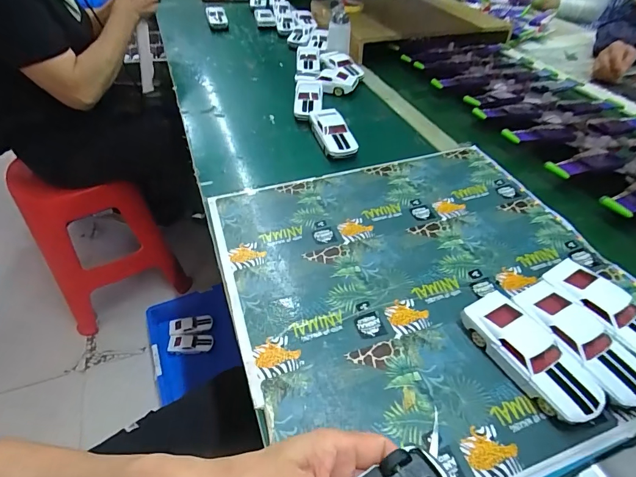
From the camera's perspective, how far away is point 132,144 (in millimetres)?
1045

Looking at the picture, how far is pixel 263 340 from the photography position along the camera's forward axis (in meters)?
0.38

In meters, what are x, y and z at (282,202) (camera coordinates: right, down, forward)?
(-0.051, -0.053, 0.545)

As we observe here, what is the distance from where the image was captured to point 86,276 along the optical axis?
3.625ft

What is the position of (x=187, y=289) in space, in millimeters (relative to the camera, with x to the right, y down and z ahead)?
(-476, 185, 1359)

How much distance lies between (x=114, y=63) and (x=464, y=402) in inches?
37.23

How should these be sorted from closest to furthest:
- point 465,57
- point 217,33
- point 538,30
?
point 465,57
point 538,30
point 217,33

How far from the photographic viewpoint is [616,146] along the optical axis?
2.003ft

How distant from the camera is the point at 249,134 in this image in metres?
0.70

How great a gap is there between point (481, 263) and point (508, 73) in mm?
566

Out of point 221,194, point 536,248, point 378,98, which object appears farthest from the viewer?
point 378,98

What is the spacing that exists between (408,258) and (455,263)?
5.7cm

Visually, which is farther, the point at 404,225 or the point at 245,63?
the point at 245,63

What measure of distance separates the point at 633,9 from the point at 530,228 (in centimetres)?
85.4

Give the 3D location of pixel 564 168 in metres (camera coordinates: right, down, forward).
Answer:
(0.374, -0.107, 0.567)

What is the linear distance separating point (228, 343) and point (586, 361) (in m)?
1.01

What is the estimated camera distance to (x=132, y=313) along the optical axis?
1264 millimetres

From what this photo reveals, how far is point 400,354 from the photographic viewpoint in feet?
1.22

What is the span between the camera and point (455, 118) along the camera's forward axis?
2.613ft

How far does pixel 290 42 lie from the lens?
3.297 ft

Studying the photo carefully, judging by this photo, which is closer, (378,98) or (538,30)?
(378,98)

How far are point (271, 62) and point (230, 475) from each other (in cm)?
93.0

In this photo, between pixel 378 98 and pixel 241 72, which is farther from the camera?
pixel 241 72
